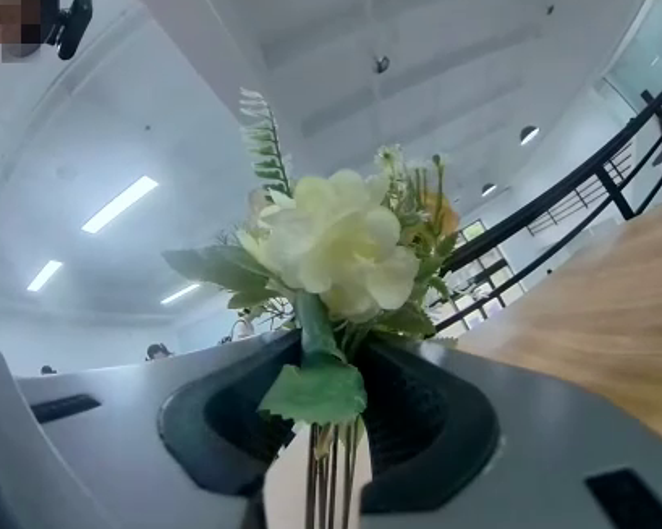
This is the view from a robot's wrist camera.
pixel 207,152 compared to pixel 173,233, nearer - pixel 207,152
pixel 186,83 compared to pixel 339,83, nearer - pixel 186,83
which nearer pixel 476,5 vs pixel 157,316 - pixel 476,5
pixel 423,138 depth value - 452 centimeters
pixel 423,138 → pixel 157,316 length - 797 centimeters
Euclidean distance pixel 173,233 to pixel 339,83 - 378 centimeters
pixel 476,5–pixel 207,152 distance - 439 centimeters
